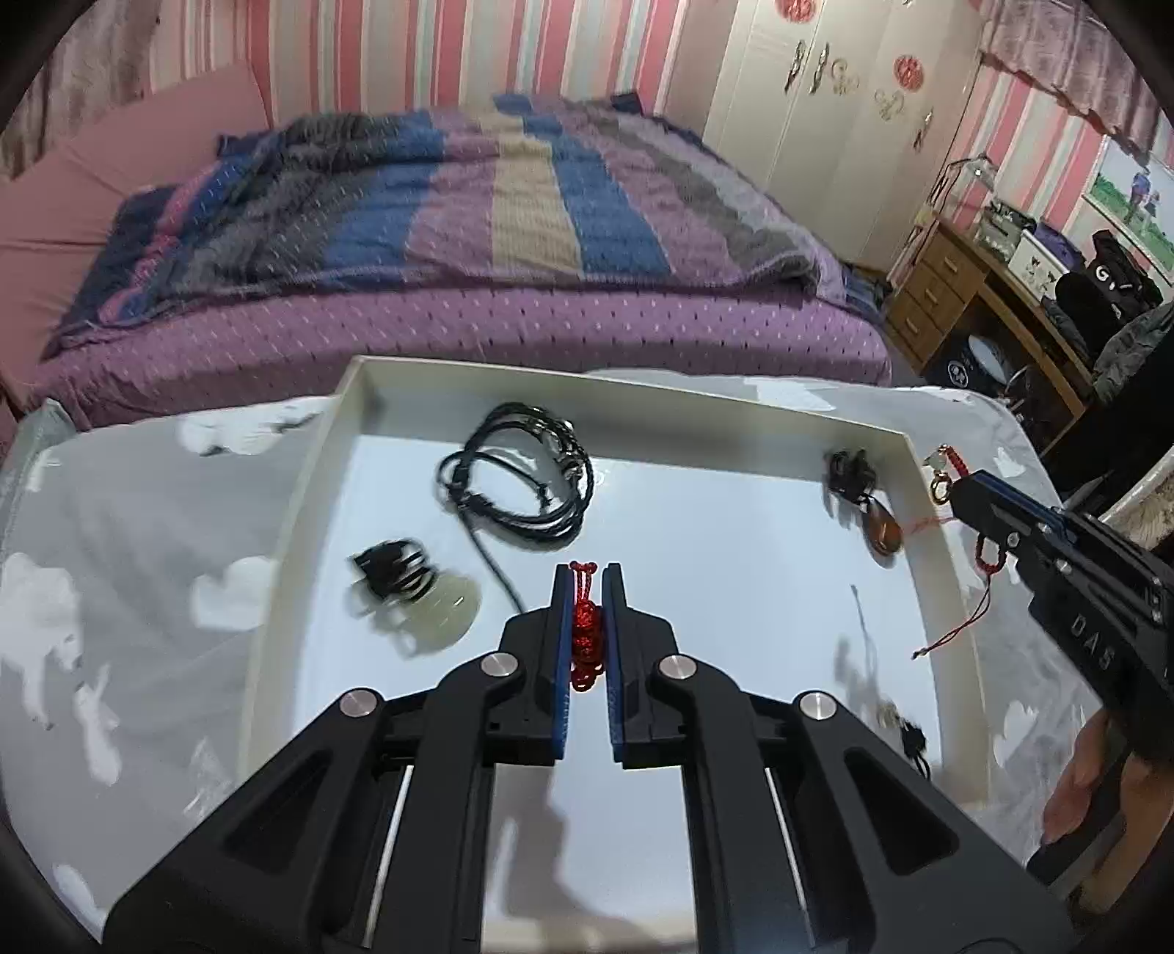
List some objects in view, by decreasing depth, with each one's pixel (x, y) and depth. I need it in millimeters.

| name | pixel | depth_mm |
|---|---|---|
| striped blanket | [524, 190] | 911 |
| purple bed | [281, 348] | 638 |
| black cord bundle | [850, 477] | 234 |
| brown pendant | [883, 533] | 225 |
| white tray | [720, 522] | 222 |
| black cord bundle | [558, 521] | 203 |
| black cord bundle | [402, 569] | 162 |
| black cord bundle | [913, 738] | 158 |

